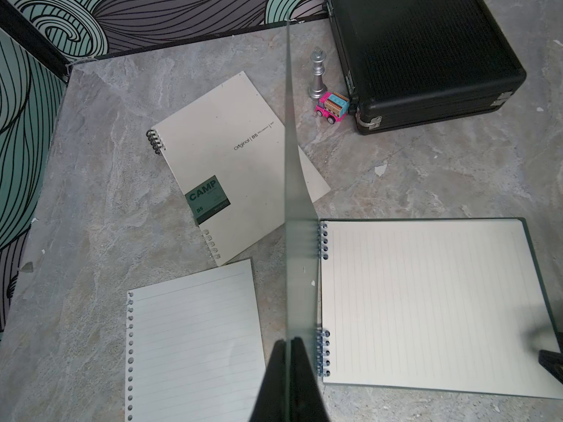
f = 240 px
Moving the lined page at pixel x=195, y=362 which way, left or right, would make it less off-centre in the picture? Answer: Right.
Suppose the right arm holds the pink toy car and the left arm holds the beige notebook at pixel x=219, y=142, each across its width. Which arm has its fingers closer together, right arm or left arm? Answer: Right arm.
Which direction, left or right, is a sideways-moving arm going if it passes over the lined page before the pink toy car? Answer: Right.
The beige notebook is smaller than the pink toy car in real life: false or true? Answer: False.
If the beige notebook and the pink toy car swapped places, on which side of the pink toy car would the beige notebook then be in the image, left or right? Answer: Right.
